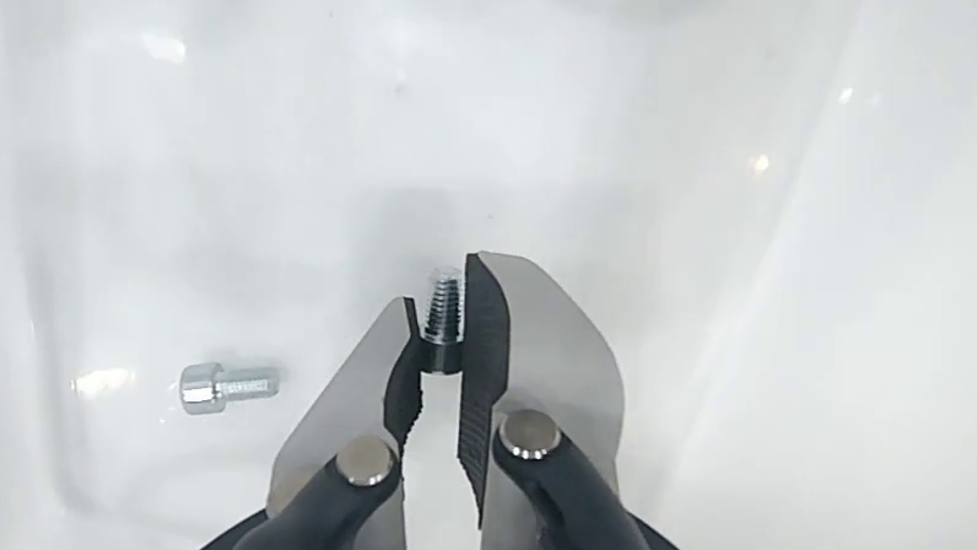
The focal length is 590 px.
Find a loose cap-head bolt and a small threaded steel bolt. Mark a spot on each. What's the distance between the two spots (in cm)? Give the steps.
Loose cap-head bolt: at (225, 386), depth ≈ 15.1 cm
Small threaded steel bolt: at (438, 314), depth ≈ 11.8 cm
Difference in the image plane ≈ 6.0 cm
Depth difference = 15.1 - 11.8 = 3.3 cm
Distance = sqrt(difference in the image plane^2 + depth difference^2) = sqrt(6.0^2 + 3.3^2) = 6.8 cm
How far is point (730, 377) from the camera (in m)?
0.141
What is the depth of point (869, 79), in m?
0.119
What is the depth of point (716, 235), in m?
0.132
